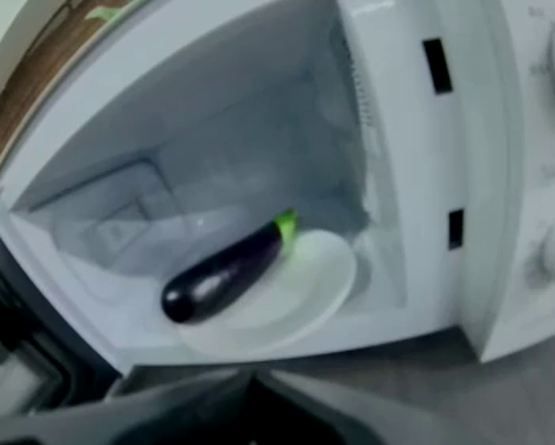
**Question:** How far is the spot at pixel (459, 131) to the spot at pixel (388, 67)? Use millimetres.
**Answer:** Around 41 mm, point to point.

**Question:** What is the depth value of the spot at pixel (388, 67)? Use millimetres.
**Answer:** Somewhere near 86 mm.

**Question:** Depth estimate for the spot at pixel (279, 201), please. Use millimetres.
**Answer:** Approximately 376 mm.

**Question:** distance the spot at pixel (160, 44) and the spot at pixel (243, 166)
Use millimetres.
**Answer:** It's about 277 mm.

